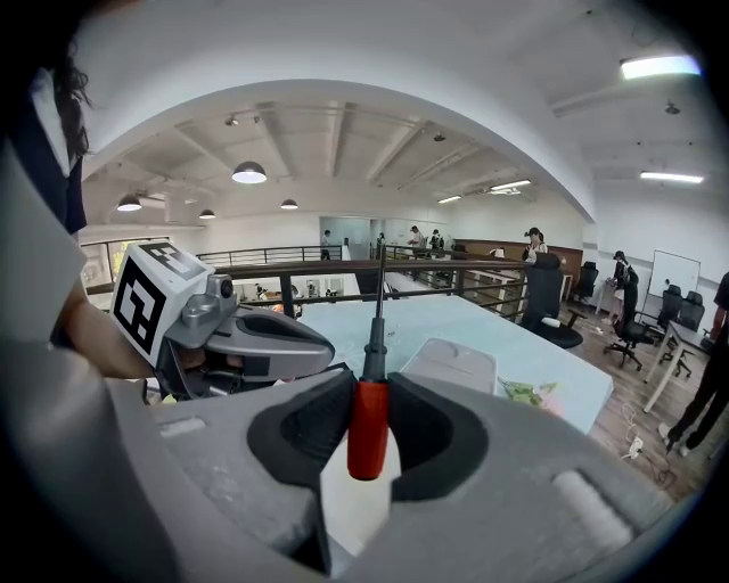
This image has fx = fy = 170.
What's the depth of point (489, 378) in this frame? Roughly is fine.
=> 0.3 m
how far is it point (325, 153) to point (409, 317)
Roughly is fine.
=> 4.8 m
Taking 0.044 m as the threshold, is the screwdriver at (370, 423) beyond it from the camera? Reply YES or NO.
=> YES
